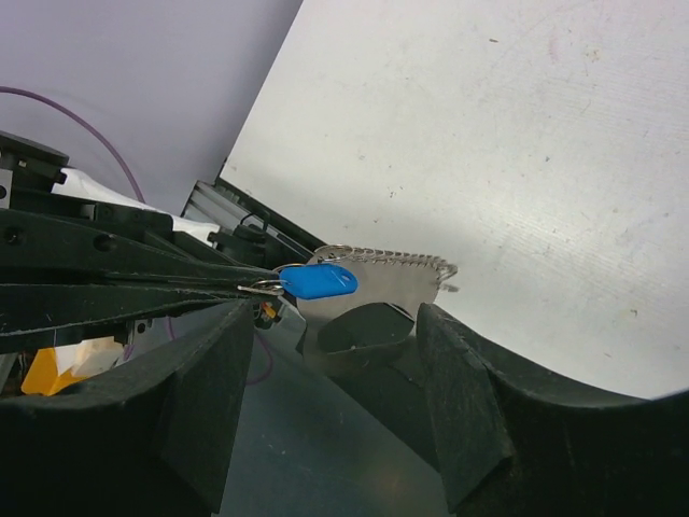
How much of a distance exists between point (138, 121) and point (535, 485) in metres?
0.79

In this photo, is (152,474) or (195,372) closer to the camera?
(152,474)

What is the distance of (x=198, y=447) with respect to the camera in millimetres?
93

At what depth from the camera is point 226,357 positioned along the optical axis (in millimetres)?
115

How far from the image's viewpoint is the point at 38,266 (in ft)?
0.57

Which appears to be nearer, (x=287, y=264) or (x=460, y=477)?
(x=460, y=477)

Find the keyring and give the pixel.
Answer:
(262, 288)

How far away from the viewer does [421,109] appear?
0.59 metres

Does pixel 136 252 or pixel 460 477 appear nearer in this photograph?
pixel 460 477

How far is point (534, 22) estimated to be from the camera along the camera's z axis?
1.720 ft

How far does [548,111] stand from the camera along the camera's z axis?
496mm

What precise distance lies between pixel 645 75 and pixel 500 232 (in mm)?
220

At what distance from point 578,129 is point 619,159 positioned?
0.06 meters

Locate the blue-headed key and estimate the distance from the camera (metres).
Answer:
(319, 282), 0.221 metres

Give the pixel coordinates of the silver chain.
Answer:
[393,256]

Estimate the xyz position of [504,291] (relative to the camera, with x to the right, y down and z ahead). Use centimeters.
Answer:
(18.8, 4.0, 48.9)

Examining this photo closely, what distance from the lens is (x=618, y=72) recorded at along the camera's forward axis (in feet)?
1.51

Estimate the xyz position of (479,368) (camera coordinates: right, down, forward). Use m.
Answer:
(0.028, 0.023, 0.086)

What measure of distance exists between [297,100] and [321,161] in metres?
0.14

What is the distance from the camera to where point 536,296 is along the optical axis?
0.47 m
